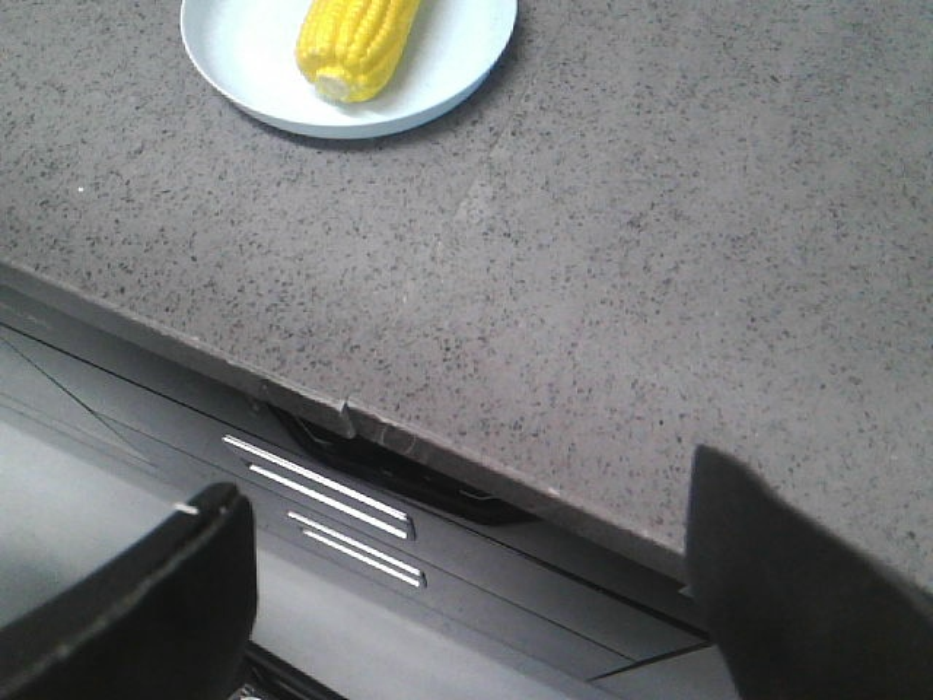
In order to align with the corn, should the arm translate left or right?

Left

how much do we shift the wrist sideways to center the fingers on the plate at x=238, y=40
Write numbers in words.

Left thirteen centimetres

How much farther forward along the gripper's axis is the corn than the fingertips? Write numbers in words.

Twenty-eight centimetres

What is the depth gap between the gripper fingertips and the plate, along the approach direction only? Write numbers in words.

Thirty-four centimetres

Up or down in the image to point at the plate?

Up

